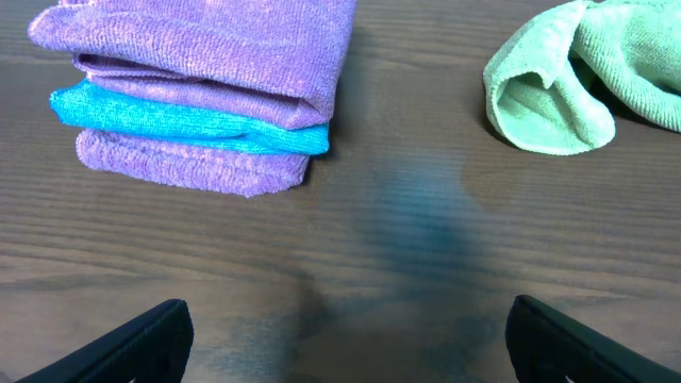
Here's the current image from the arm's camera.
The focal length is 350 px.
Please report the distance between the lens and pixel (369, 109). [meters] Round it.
~0.26 meters
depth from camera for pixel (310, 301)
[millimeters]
~186 millimeters
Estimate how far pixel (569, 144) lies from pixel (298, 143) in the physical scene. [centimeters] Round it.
~18 centimeters
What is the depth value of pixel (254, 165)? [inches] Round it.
~8 inches
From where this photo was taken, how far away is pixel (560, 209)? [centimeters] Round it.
~21 centimeters
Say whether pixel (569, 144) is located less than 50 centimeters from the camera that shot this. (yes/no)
Yes
